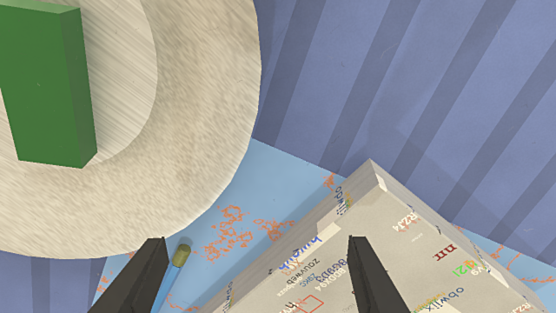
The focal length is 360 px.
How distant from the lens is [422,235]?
156 millimetres

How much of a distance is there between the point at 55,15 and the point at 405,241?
158mm

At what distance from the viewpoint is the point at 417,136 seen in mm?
157

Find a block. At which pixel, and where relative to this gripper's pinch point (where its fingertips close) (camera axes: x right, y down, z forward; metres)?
(46, 83), offset (-0.075, -0.062, -0.009)

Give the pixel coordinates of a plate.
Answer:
[145,129]

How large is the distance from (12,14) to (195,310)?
176mm

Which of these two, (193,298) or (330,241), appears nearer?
(330,241)

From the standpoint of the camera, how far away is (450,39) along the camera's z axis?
13.6 centimetres

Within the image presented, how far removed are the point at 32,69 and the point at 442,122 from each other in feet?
0.522

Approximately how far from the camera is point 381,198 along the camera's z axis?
14.7 centimetres

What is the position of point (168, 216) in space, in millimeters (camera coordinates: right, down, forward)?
(-49, 26, 160)

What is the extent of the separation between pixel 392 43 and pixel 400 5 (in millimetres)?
13

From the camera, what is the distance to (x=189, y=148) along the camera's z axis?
0.148 metres

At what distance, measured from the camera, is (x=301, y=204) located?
17.6cm

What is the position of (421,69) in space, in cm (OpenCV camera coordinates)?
(5.7, -3.4, 14.2)

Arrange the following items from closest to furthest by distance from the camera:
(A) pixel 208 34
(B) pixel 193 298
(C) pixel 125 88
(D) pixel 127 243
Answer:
(A) pixel 208 34
(C) pixel 125 88
(D) pixel 127 243
(B) pixel 193 298

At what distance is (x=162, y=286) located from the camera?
199 mm

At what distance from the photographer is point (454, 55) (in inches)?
5.48

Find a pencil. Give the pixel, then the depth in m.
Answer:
[171, 276], 0.194 m

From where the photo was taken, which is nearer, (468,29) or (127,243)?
(468,29)
